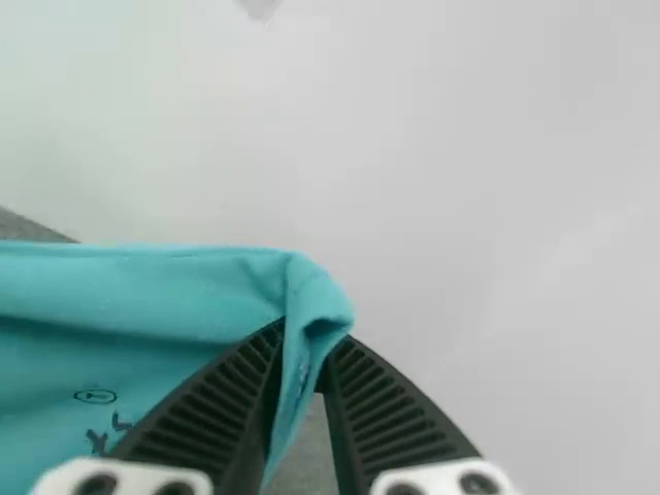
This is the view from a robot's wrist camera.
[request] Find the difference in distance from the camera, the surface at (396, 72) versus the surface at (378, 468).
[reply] 38.7 cm
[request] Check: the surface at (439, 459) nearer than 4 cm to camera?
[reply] no
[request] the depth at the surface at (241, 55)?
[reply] 46.4 cm
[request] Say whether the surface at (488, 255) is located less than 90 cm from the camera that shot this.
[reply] yes
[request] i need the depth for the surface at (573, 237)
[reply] 50.7 cm
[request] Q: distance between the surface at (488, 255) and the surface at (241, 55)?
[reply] 35.2 cm
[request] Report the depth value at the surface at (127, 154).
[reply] 51.8 cm
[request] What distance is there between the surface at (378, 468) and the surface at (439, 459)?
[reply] 1.1 cm
